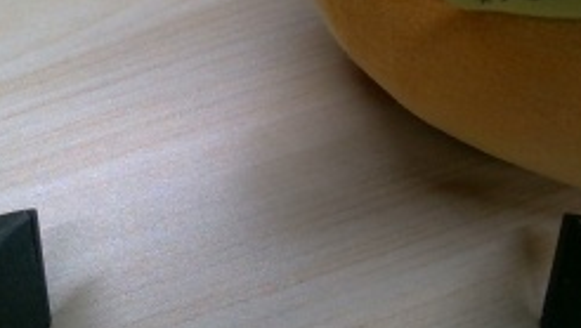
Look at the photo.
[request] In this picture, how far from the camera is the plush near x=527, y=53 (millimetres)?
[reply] 68 mm
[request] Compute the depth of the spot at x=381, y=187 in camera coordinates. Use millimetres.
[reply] 114 mm
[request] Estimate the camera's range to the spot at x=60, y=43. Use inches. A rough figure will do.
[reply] 5 in
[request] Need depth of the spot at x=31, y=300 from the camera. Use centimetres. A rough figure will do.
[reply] 8 cm
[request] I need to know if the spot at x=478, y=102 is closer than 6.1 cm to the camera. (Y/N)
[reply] N
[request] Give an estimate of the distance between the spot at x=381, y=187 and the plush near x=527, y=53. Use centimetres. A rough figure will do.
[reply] 5 cm
